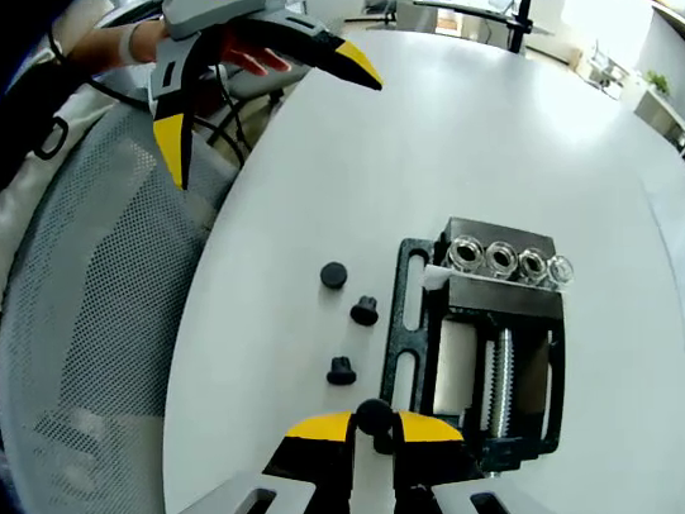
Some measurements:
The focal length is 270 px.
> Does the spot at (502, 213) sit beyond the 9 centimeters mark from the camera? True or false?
True.
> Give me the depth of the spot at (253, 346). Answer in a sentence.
Looking through the camera, the spot at (253, 346) is about 18.4 centimeters away.
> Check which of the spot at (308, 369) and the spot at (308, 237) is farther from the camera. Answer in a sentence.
Checking the spot at (308, 369) against the spot at (308, 237), the farther from the camera turns out to be the spot at (308, 237).
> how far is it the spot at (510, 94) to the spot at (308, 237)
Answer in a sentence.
Taking depth into account, the spot at (510, 94) and the spot at (308, 237) are 39.8 centimeters apart.
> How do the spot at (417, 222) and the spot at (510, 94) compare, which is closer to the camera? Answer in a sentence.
Comparing the spot at (417, 222) with the spot at (510, 94), the nearer to the camera is the spot at (417, 222).
